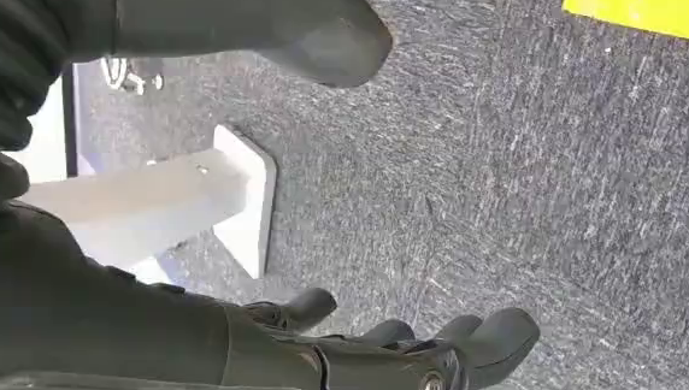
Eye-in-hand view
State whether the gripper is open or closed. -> The gripper is open.
Could you estimate how far pixel (670, 365) is from the camera? Reply in plain English. -> From where the picture was taken, pixel (670, 365) is about 0.527 m away.
Let me know the depth of pixel (601, 389). Reply in plain English. -> The scene depth at pixel (601, 389) is 0.594 m.
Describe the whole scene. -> Dark robotic fingers reach in from the left side of the view, with nothing held between them. Beyond them is a grey, speckled carpet with a white post and its flat base appearing sideways on the left. A bright yellow patch is partly visible in the top right corner.
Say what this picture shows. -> A dark robotic hand is held over a speckled grey carpet, with a white post on a flat base behind it and a bit of yellow in a corner.
Find the distance between the carpet @ (648, 205) and the camera. Reply in plain English. -> The z-distance from the camera to the carpet @ (648, 205) is 0.521 m.
